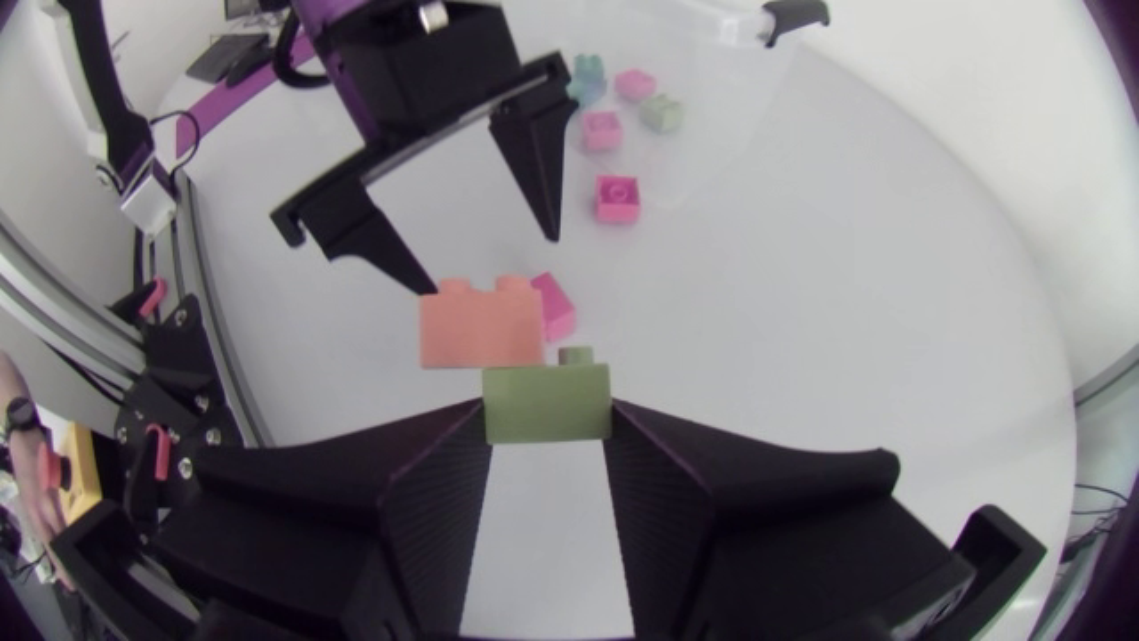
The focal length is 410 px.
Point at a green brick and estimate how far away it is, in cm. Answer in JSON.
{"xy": [547, 403], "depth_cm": 9.8}
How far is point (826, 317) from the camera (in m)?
0.258
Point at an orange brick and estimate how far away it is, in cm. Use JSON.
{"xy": [481, 326], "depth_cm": 10.3}
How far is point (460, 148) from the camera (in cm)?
35.5
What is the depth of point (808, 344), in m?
0.249
